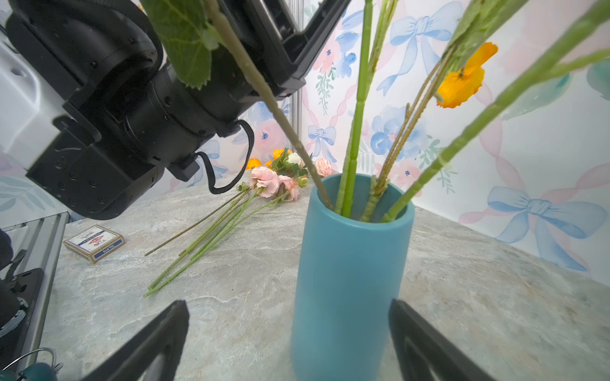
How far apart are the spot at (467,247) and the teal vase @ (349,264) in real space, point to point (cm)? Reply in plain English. The distance from the spot at (467,247) to the teal vase @ (349,264) is 42.1 centimetres.
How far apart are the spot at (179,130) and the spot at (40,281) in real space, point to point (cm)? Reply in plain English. The distance from the spot at (179,130) to the spot at (40,281) is 42.8 centimetres.
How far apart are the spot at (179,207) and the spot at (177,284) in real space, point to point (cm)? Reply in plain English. The distance from the spot at (179,207) to the spot at (177,284) is 24.2 centimetres.
